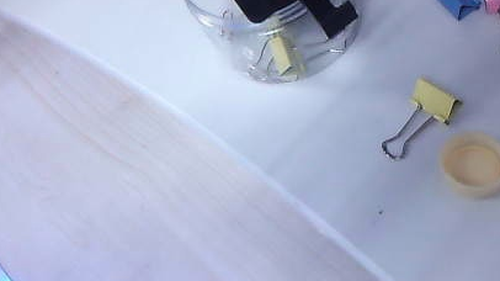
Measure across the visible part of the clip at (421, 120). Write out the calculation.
Physical size: about 4.5 cm
Endpoints: (399, 159), (440, 89)
Apparent size = sqrt((440 - 399)^2 + (159 - 89)^2) = 81 px
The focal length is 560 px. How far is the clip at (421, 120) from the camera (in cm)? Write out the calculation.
Distance from the camera = focal length * physical size / apparent size = 560 * 4.5 / 81 = 31.1 cm
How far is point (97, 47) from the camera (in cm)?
41.6
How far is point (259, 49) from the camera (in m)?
0.337
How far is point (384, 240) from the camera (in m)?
0.283
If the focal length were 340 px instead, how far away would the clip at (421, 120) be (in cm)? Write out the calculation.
Distance from the camera = focal length * physical size / apparent size = 340 * 4.5 / 81 = 18.9 cm
